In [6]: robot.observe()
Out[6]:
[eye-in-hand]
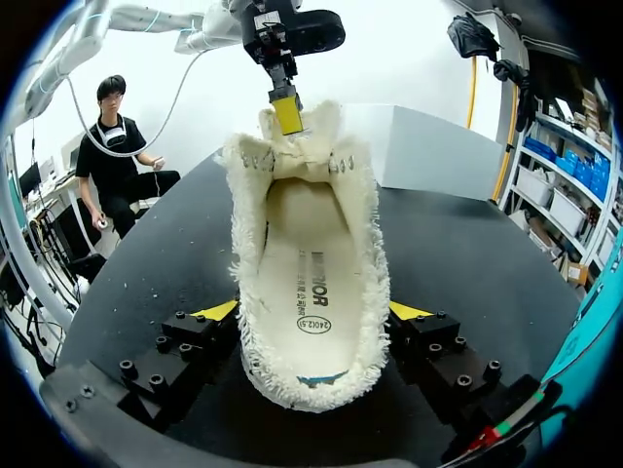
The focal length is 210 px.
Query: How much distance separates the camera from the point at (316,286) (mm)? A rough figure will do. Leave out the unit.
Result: 118
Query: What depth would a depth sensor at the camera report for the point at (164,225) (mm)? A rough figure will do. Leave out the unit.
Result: 203
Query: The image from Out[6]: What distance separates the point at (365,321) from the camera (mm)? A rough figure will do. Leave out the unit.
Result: 78
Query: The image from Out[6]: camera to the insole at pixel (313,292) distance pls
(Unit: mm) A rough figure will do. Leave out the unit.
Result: 114
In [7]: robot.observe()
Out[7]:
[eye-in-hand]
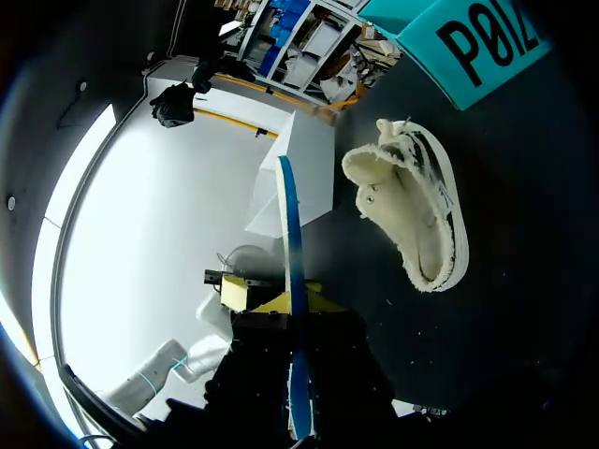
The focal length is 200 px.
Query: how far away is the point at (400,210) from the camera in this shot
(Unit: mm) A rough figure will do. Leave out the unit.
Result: 213
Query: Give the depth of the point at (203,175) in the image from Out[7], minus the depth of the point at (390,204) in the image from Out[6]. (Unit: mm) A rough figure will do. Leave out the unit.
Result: 1282
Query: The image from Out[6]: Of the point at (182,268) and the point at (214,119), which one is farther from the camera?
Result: point at (214,119)
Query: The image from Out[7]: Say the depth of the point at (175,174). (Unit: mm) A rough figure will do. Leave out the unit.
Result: 1447
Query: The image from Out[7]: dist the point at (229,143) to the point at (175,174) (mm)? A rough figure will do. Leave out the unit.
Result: 599
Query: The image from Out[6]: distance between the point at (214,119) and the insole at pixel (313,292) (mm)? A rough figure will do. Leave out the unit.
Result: 1611
